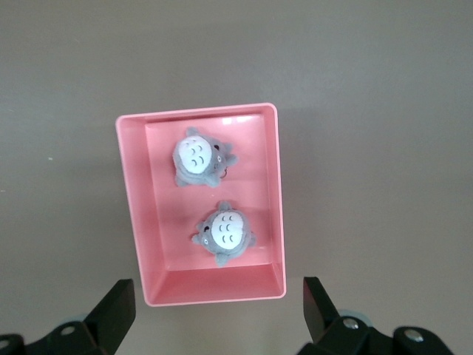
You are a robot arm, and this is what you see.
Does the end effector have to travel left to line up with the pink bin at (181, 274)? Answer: yes
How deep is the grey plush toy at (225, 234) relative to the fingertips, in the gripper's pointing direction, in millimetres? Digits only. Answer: 324
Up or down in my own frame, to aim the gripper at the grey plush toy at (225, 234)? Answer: down
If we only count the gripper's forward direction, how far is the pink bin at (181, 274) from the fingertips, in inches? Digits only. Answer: 15.4
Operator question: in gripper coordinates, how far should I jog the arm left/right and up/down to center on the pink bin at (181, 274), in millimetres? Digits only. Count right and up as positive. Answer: -99, -177
